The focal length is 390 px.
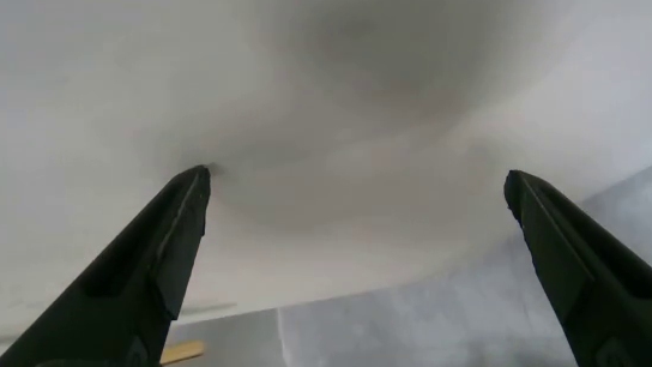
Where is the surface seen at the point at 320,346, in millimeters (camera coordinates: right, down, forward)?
(-12, 363, 869)

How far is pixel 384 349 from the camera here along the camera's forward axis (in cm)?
77.2

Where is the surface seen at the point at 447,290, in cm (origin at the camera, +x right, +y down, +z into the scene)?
(22.0, 19.4, 70.2)

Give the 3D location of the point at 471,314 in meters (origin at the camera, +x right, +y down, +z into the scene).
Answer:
(0.254, 0.229, 0.673)

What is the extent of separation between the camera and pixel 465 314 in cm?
67.9

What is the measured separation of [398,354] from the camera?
75.2cm

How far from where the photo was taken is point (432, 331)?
2.347ft

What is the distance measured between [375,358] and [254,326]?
26.5 cm

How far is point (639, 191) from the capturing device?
54.3cm

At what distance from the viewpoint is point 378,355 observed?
30.71 inches

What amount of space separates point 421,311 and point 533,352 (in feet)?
0.642

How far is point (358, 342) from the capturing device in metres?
0.811

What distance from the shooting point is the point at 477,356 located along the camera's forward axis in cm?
65.8

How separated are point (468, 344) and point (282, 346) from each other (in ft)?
1.364

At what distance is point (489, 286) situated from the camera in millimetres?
659
